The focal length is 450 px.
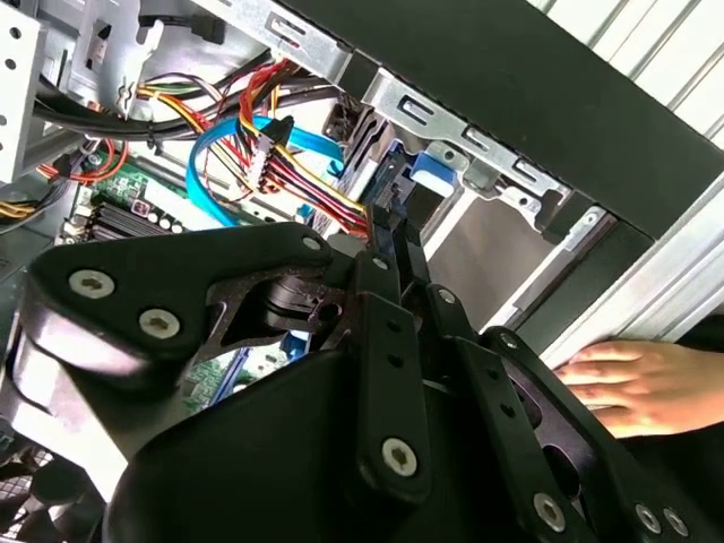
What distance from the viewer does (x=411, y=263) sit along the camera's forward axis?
0.450ft

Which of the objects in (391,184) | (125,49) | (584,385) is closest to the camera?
(391,184)

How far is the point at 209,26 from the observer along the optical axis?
273mm

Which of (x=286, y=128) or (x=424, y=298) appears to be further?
(x=286, y=128)

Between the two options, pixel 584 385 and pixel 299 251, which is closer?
pixel 299 251

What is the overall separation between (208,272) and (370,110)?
0.191m

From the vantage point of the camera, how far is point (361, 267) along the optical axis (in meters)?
0.116

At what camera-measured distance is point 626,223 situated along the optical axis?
162 millimetres

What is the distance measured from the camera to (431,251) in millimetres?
189

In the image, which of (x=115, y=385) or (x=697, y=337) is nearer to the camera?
(x=115, y=385)

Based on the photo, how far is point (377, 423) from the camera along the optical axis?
0.067 metres

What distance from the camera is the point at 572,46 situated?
0.132 m

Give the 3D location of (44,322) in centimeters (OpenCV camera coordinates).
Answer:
(-4.6, 0.8, 6.5)

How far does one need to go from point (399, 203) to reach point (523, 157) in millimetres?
48

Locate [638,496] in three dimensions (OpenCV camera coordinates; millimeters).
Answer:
(53, 43, 84)

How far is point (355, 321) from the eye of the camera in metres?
0.094

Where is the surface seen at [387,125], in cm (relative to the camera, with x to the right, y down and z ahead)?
(1.2, -6.3, 19.7)

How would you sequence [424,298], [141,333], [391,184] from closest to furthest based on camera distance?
[141,333] → [424,298] → [391,184]

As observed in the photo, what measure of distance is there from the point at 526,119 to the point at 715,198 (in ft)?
0.990

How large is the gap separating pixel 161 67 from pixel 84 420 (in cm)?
28.0

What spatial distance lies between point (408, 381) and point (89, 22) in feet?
0.821

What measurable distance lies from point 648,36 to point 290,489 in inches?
13.89

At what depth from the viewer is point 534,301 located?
184 mm
